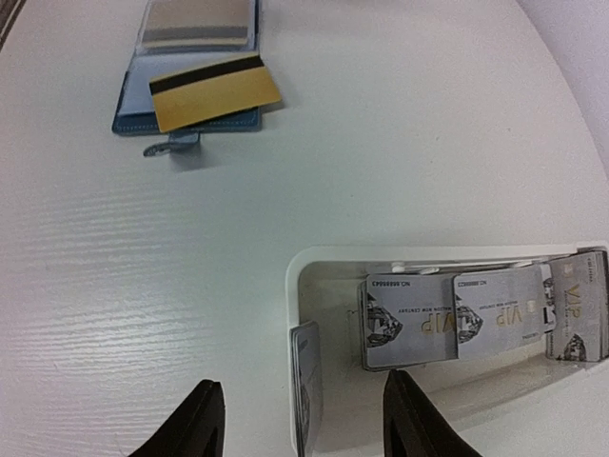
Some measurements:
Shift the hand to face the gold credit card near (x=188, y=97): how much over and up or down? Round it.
7 cm left; 8 cm up
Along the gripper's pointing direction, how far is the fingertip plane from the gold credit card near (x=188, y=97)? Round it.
16 cm
